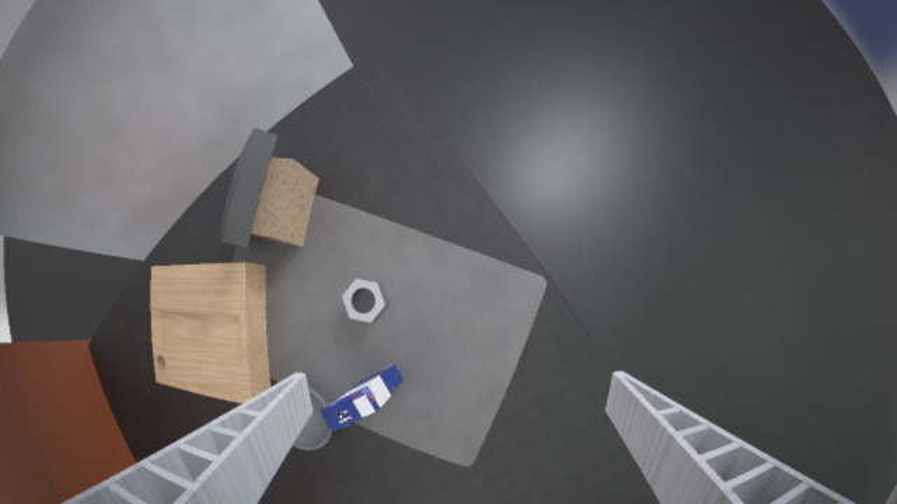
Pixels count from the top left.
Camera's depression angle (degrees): 82°
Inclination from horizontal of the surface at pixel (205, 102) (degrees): 90°
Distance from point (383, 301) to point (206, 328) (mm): 217 millimetres
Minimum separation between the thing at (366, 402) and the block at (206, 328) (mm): 113 millimetres
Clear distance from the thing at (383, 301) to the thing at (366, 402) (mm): 46 millimetres
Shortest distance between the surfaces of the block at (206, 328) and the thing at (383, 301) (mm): 106 millimetres
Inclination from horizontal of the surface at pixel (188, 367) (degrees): 0°
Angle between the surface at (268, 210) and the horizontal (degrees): 0°
